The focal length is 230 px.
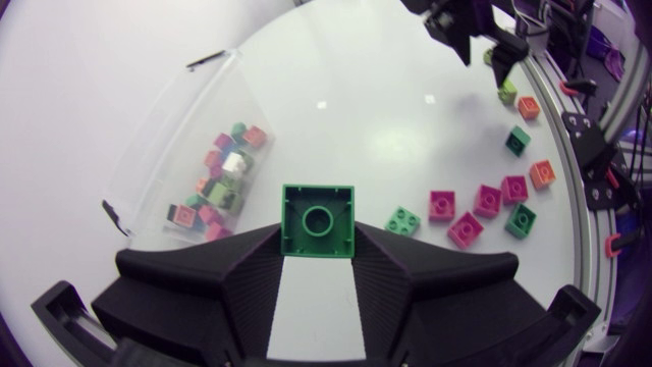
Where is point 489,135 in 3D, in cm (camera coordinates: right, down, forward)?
(25.6, -4.6, 27.0)

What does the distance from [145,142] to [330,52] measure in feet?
1.478

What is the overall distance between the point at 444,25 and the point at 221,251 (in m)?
0.282

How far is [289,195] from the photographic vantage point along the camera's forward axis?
10.5cm

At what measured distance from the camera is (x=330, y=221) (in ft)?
0.319

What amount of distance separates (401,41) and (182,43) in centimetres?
65.6

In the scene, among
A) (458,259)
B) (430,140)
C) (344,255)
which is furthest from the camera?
(430,140)

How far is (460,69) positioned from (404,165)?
24.3 cm

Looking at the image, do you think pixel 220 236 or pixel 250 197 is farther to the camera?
pixel 250 197

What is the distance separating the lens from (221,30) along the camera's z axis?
0.730m

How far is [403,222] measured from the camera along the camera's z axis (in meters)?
0.245

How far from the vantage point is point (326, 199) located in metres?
0.105

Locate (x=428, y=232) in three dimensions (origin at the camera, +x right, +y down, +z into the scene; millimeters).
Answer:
(133, 79, 244)

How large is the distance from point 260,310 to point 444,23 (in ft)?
0.963

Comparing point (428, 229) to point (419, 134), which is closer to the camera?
point (428, 229)

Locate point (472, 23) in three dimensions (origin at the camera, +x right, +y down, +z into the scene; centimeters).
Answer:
(18.2, -16.6, 18.5)

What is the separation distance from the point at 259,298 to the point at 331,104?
1.264 ft

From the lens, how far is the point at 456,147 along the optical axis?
0.928 ft

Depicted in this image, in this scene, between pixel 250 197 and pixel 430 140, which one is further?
pixel 250 197

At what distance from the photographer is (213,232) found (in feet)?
0.991

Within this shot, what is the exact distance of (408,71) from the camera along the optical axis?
1.281 feet

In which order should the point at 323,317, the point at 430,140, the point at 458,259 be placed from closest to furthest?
the point at 458,259
the point at 323,317
the point at 430,140

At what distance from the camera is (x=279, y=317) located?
250 millimetres
